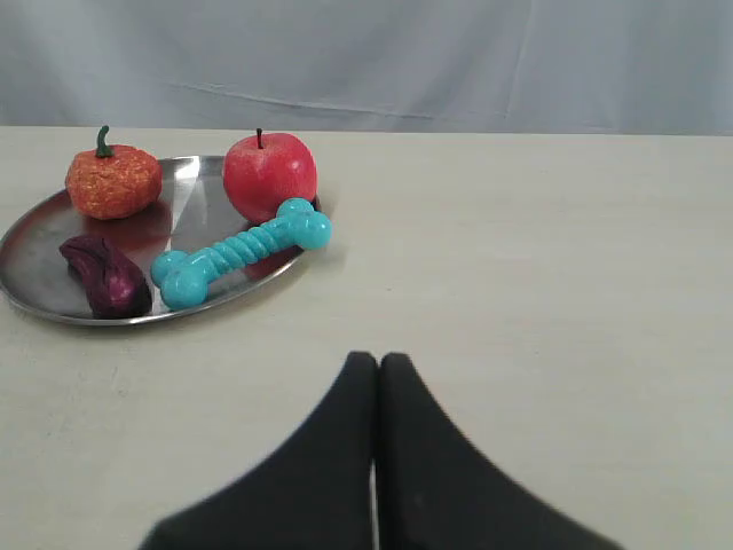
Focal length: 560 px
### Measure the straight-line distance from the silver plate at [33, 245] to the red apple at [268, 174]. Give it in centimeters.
Around 20.4 cm, point to point.

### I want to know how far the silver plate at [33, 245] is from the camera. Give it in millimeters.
Approximately 474 mm.

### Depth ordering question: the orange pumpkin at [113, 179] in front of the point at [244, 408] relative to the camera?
Nope

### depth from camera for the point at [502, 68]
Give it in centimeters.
The camera is 101.4 cm from the point at [502, 68].

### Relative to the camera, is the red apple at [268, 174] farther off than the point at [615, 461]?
Yep

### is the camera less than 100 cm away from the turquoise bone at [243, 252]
Yep

